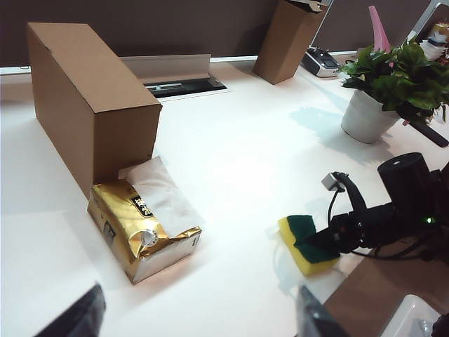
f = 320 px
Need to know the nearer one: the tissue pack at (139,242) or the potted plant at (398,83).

the tissue pack

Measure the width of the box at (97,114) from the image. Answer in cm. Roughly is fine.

around 25 cm

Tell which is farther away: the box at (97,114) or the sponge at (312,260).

the sponge

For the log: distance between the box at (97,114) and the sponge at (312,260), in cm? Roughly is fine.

around 38 cm

